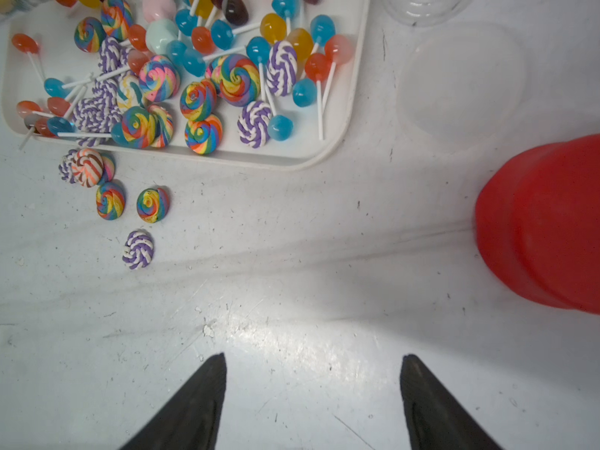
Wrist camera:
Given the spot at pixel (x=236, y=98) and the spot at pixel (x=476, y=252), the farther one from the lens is the spot at pixel (x=236, y=98).
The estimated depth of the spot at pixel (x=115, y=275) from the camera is twenty centimetres.
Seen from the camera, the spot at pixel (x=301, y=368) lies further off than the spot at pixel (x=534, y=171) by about six centimetres.
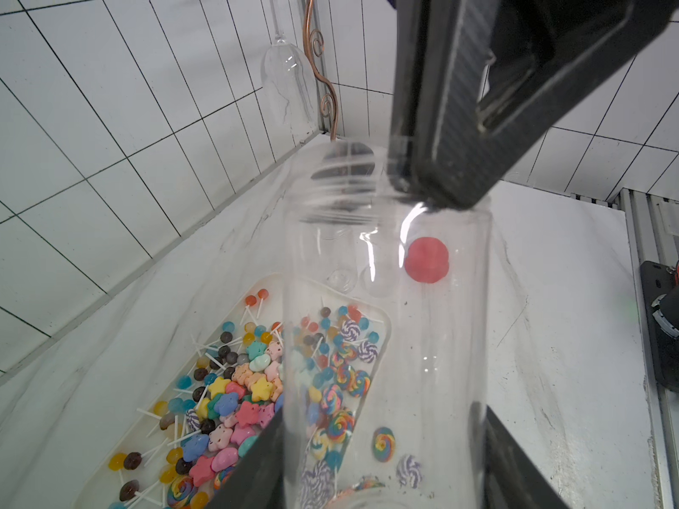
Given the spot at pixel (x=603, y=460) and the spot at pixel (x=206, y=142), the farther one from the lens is the spot at pixel (x=206, y=142).
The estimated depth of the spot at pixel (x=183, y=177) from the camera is fifty-five centimetres.
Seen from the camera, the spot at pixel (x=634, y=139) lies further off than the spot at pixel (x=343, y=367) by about thirty-nine centimetres.
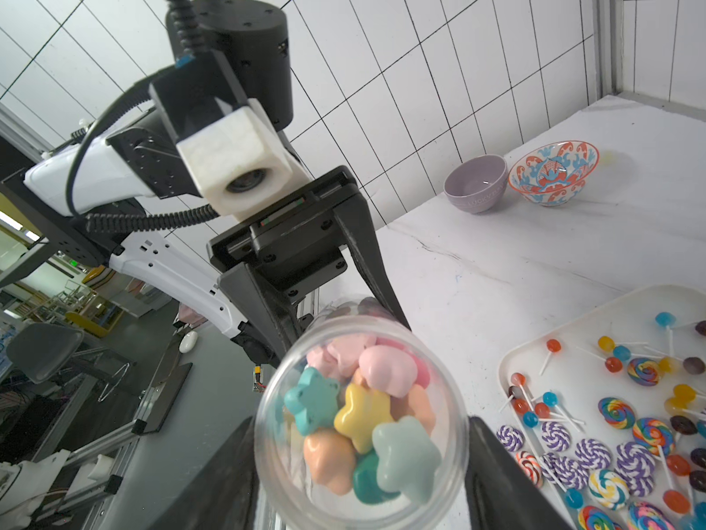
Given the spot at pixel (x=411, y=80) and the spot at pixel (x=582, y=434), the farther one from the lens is the spot at pixel (x=411, y=80).
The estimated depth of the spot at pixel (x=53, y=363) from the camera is one hundred ninety centimetres.
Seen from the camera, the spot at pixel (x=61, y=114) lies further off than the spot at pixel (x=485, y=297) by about thirteen centimetres.
